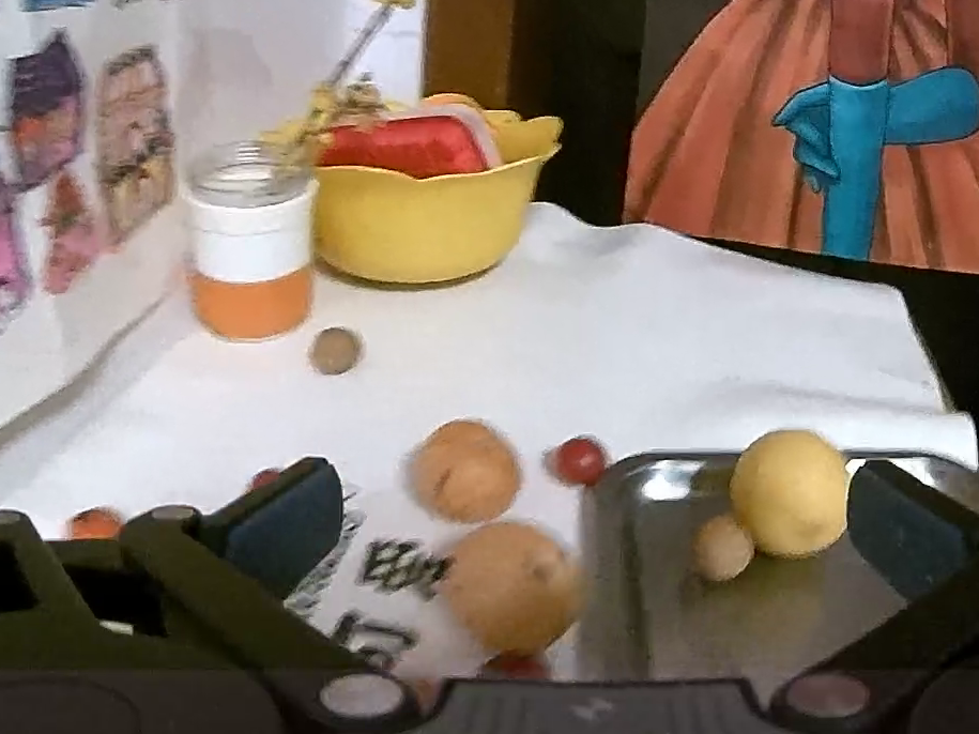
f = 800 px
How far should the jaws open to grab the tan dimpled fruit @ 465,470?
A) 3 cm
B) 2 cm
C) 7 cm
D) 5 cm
D
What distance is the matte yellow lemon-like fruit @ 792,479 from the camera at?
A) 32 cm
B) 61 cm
A
